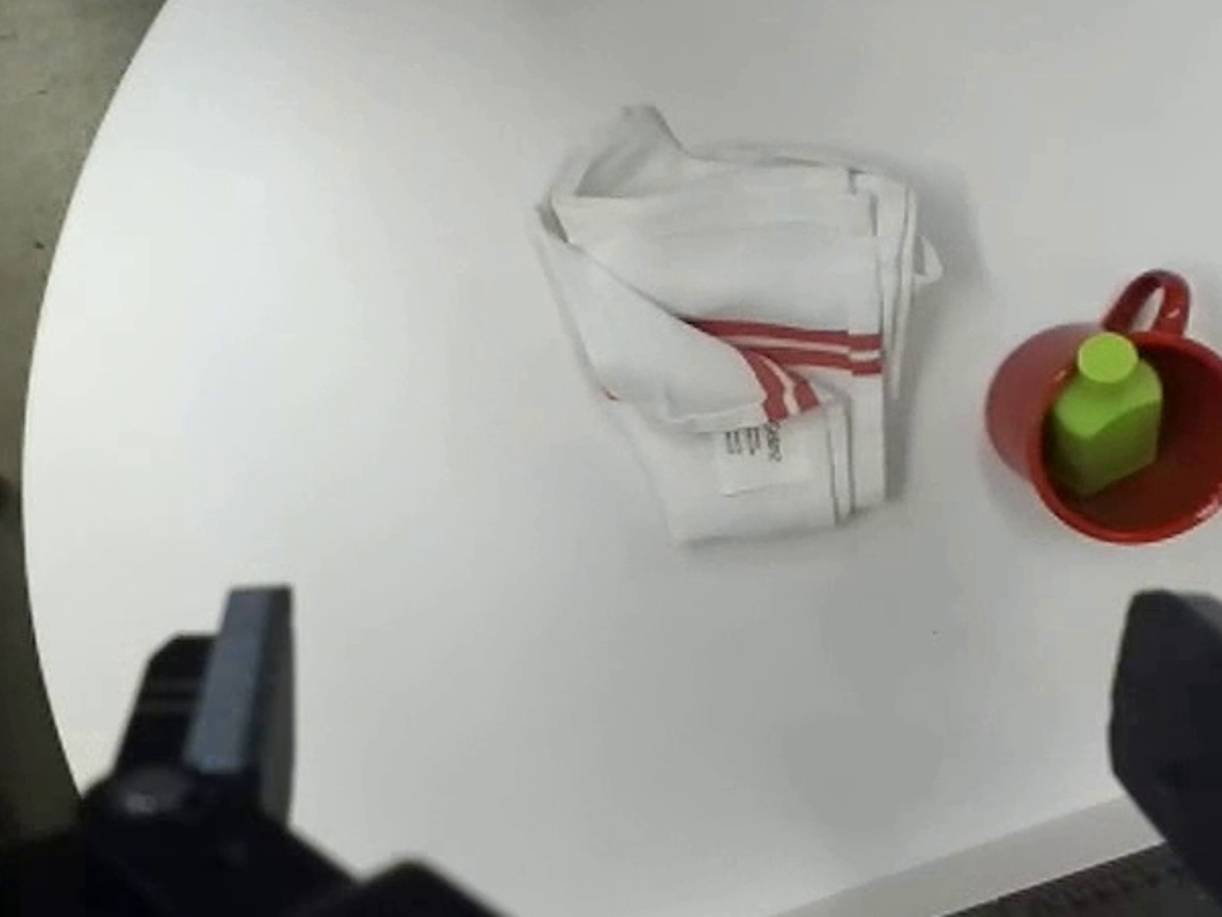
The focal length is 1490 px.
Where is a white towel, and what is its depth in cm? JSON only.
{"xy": [742, 259], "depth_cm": 66.0}
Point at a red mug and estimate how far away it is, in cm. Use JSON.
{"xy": [1168, 498], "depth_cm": 64.1}
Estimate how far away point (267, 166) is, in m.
0.71
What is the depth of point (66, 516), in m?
0.76
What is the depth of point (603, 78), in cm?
68.3
